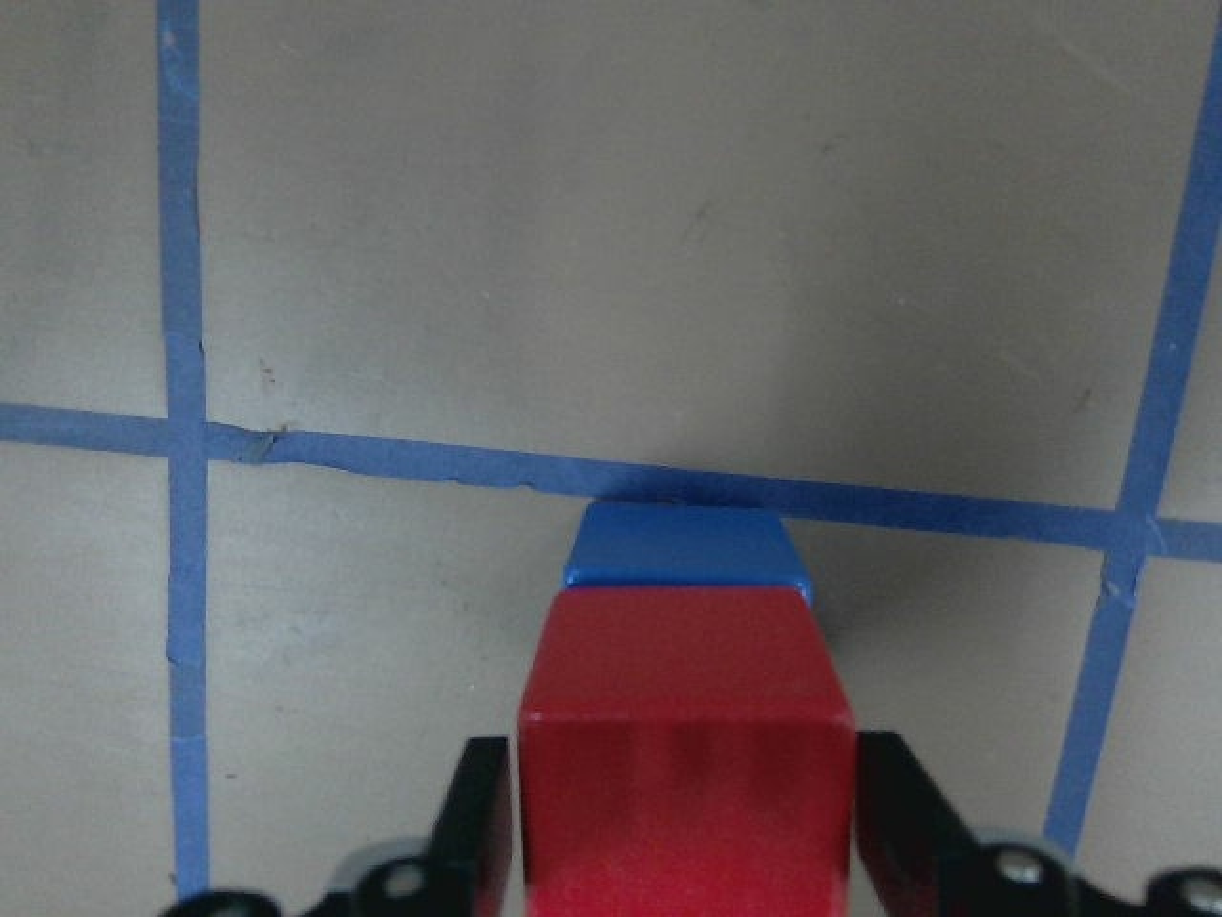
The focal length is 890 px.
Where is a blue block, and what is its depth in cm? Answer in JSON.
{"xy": [631, 543], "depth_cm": 19.3}
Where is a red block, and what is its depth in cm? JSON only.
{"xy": [690, 736], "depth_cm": 13.1}
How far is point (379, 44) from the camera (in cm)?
20.3
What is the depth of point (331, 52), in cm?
20.4
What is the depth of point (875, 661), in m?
0.229
